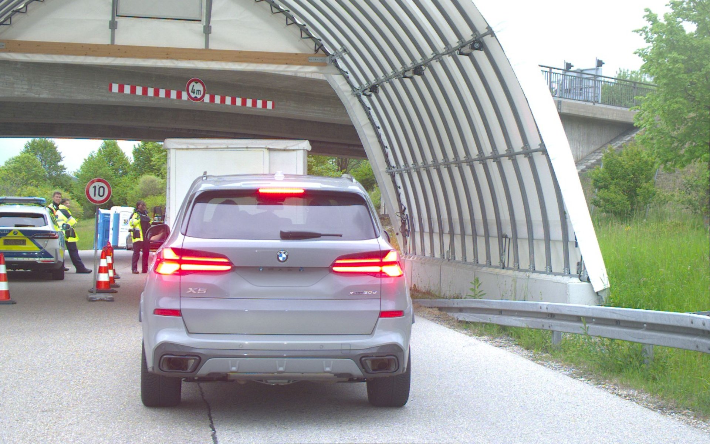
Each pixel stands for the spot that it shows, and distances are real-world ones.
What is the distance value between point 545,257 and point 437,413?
1009 cm

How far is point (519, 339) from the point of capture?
15.1 m

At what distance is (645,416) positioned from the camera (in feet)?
31.2

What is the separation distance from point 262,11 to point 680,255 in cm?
1119

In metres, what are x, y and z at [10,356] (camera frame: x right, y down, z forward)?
(-3.38, 1.36, 12.52)

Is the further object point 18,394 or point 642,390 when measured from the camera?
point 642,390

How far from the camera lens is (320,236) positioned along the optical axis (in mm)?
8806

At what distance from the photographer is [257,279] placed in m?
8.58

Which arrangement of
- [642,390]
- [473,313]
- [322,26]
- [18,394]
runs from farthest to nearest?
[322,26] → [473,313] → [642,390] → [18,394]

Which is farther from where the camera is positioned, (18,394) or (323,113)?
(323,113)

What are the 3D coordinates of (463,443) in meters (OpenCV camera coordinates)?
(0.73, 1.47, 8.29)

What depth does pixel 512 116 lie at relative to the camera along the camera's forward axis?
62.4ft

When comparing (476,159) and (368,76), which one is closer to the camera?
(476,159)

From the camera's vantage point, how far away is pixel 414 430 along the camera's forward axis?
28.5 ft

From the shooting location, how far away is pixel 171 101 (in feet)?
128

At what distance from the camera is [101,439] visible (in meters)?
8.17

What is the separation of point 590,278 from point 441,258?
7.25 m

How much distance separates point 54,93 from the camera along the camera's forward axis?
1428 inches

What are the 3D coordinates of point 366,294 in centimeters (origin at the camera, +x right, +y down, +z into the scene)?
(9, 52, 865)

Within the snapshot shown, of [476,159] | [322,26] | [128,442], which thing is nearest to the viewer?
[128,442]

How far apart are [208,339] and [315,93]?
3378 centimetres

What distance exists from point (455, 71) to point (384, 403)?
12076 millimetres

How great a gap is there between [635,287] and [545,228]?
2.14 meters
